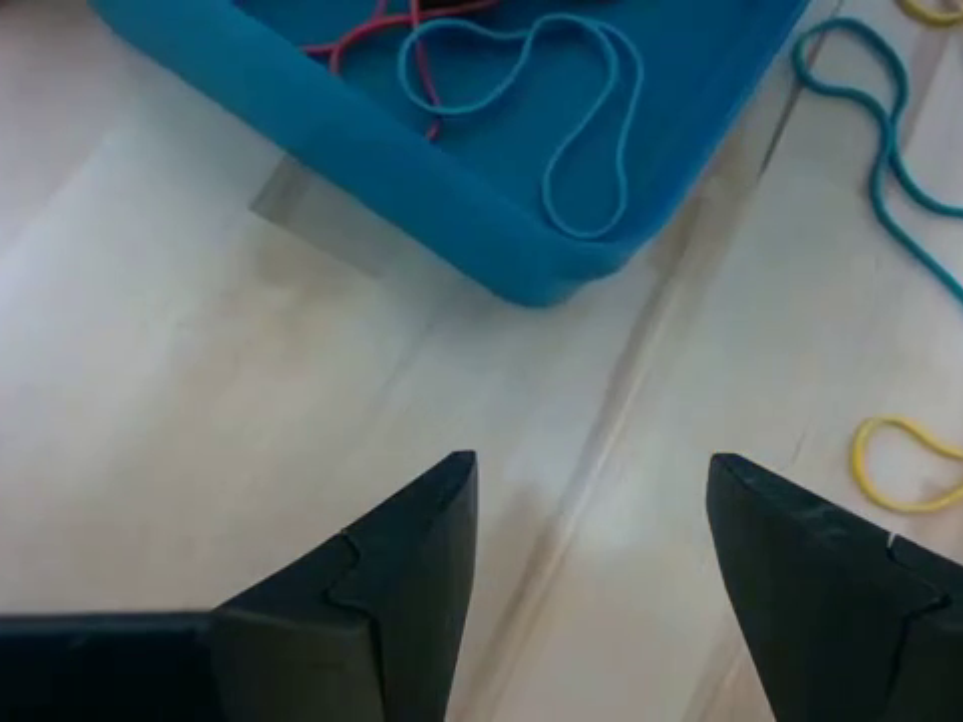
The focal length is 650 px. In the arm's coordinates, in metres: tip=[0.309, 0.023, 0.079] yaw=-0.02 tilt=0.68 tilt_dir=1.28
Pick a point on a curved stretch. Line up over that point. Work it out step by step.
Curved stretch: pixel (885, 117)
Spot straight below the gripper: (517, 517)
Offset right in the picture ≈ 0.131 m
Offset up in the picture ≈ 0.142 m
Picture right, in the arm's axes = (cos(yaw), sin(yaw)) = (cos(-0.02), sin(-0.02)) = (1.000, -0.020)
Picture up, in the arm's axes = (-sin(yaw), cos(yaw)) = (0.020, 1.000)
Move = offset right × picture right + offset up × picture up = 0.131 × (1.000, -0.020) + 0.142 × (0.020, 1.000) = (0.134, 0.139) m
Target = tip + move = (0.309, 0.023) + (0.134, 0.139) = (0.443, 0.162) m
Distance to move = √(0.134² + 0.139²) = 0.193 m
Lined up already (within 0.02 m)? 0.193 ≥ 0.02, so no
